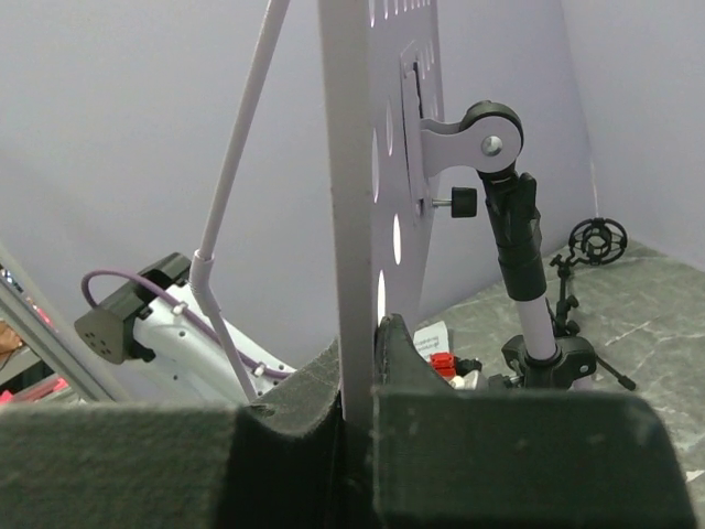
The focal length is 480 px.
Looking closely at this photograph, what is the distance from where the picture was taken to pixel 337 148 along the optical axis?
0.073 metres

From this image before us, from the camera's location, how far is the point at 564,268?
87.7cm

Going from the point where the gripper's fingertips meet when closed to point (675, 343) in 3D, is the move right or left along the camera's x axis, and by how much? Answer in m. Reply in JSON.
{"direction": "right", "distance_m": 0.465}

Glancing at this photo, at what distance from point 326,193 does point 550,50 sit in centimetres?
47.9

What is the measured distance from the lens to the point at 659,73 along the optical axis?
67.3 centimetres

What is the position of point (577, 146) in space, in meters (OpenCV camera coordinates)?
(0.450, -0.237, 0.916)

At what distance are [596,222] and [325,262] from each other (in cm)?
49.4

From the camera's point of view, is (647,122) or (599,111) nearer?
(647,122)

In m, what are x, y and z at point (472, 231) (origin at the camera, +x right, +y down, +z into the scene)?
(0.237, -0.064, 0.929)

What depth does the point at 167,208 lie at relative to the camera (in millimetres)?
800

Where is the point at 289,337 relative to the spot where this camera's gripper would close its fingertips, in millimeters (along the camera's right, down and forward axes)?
(-127, 122, 781)

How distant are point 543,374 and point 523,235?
0.099m

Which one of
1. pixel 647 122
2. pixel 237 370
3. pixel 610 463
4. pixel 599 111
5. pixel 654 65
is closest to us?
pixel 610 463

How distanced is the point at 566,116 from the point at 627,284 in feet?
1.118

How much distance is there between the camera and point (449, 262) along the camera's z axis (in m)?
0.940

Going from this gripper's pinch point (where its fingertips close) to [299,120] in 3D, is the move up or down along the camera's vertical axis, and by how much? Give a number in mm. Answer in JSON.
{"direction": "up", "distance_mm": 251}

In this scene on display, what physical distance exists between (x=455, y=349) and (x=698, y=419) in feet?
1.256

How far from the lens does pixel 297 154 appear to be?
80.3 cm

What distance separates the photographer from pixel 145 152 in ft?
2.495

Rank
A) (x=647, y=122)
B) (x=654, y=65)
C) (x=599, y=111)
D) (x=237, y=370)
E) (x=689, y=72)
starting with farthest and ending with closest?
(x=599, y=111), (x=647, y=122), (x=654, y=65), (x=689, y=72), (x=237, y=370)

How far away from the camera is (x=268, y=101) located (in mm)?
763

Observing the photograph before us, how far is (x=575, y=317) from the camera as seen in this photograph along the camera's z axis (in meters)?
0.784

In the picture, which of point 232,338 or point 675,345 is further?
point 675,345

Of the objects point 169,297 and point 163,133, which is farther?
point 163,133

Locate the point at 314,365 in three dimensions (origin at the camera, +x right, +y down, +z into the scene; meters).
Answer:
(-0.008, 0.021, 0.101)

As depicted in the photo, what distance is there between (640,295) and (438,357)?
0.569m

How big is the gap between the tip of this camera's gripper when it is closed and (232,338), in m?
0.355
